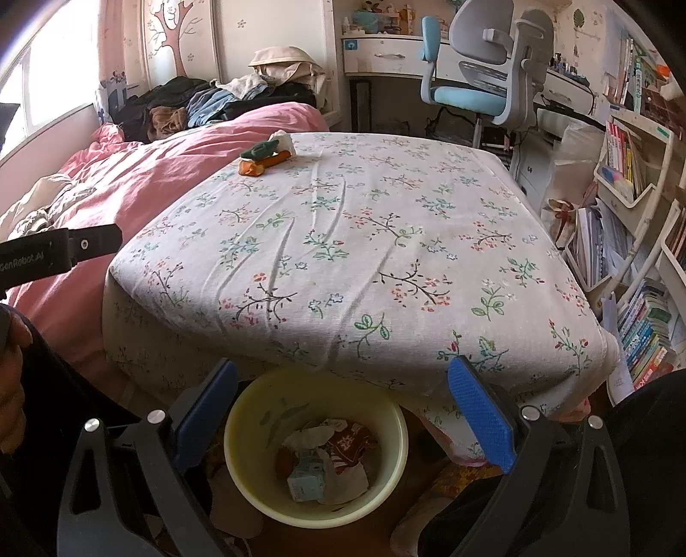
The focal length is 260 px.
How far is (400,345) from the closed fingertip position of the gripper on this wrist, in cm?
4.1

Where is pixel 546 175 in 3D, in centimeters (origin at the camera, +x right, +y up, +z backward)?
(74.3, 41.2, -68.8)

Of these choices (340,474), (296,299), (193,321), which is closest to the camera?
(296,299)

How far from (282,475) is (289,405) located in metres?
0.135

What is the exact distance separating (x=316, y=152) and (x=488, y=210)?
0.311 metres

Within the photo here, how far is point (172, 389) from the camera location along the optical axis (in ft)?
1.062

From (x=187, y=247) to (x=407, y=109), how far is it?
163.7cm

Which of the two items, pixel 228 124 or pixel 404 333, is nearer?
pixel 404 333

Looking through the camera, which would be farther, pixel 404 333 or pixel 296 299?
pixel 296 299

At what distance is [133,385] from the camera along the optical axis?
0.293 metres

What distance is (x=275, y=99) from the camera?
74.1 cm

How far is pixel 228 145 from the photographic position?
1.497 ft

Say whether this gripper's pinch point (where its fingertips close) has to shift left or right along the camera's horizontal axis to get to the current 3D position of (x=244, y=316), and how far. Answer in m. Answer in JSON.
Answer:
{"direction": "left", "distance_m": 0.071}

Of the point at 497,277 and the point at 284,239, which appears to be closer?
the point at 497,277

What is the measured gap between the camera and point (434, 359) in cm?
15.0

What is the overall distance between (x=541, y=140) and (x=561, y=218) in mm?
350

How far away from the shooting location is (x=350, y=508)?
0.234m

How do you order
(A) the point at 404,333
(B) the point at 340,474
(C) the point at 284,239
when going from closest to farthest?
(A) the point at 404,333, (C) the point at 284,239, (B) the point at 340,474

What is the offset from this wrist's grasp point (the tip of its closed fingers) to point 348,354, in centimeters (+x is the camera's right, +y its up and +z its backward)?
(0.2, -0.6, -3.6)

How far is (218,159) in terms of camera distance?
41.8 cm

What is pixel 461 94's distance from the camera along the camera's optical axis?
0.605 meters

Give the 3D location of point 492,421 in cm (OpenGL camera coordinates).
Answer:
(4.7, -4.2, -6.6)

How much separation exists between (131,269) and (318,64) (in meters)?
1.135

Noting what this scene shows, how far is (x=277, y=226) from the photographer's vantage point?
25.4 centimetres

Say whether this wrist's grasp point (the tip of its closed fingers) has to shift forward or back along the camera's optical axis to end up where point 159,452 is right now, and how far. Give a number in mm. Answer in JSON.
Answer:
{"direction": "back", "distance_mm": 83}

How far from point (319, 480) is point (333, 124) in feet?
3.941

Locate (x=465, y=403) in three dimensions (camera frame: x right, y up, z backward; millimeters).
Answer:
(48, -45, -88)
